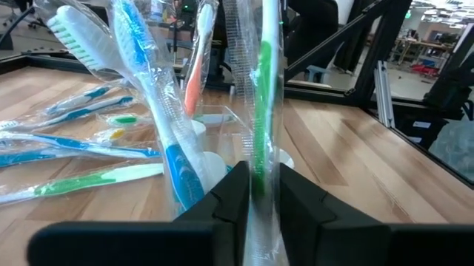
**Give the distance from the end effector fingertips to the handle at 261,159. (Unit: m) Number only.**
0.017

